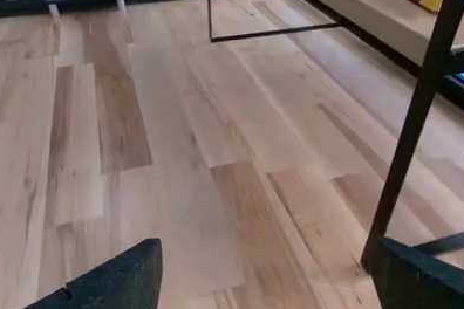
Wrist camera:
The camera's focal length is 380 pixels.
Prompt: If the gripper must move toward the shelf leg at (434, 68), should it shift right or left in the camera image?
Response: Right.

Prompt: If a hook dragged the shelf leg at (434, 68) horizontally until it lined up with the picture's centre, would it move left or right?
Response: Left.

